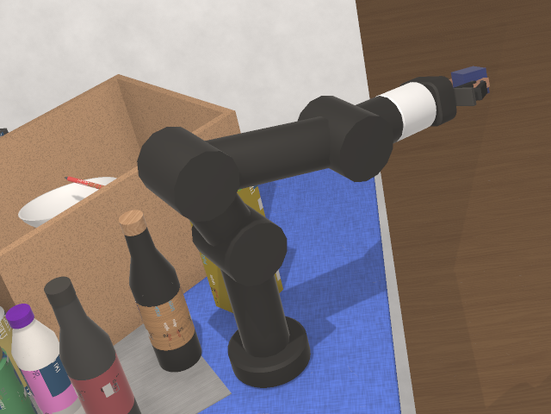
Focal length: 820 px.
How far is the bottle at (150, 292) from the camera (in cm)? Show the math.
Real size ≈ 5.8 cm
Edge pixels: (134, 299), (178, 282)
Size in pixels = √((178 - 134)² + (299 - 282)²) = 47 px
Distance = focal length · real size / size in pixels = 820 · 5.8 / 47 = 101.2 cm
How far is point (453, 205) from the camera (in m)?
2.689
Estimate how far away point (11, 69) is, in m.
1.477
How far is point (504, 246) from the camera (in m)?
2.471
